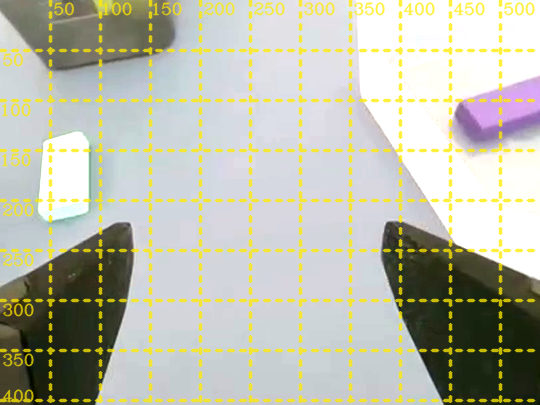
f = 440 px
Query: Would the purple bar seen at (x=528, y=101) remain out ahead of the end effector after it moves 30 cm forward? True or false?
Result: false
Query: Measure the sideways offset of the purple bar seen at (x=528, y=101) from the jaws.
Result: Estimate: 17.3 cm to the right.
